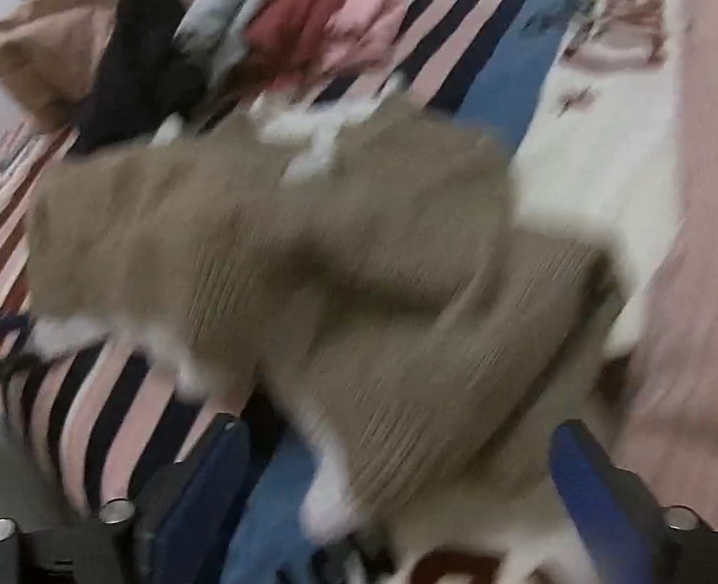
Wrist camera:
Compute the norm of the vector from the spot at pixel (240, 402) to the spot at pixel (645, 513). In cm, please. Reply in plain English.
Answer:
Straight-line distance, the spot at pixel (240, 402) to the spot at pixel (645, 513): 24.1 cm.
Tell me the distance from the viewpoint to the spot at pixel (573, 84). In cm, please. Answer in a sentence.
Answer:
Measured from the camera, the spot at pixel (573, 84) is 33.0 cm away.
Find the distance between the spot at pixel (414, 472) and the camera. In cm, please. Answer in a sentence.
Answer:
The spot at pixel (414, 472) appears at a camera distance of 15.9 cm.
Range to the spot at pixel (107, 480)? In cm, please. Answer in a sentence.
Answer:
The distance from the camera to the spot at pixel (107, 480) is 26.5 cm.
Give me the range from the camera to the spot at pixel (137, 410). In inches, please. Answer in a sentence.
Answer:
Looking through the camera, the spot at pixel (137, 410) is about 11.4 in away.
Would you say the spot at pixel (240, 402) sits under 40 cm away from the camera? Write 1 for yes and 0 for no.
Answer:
1
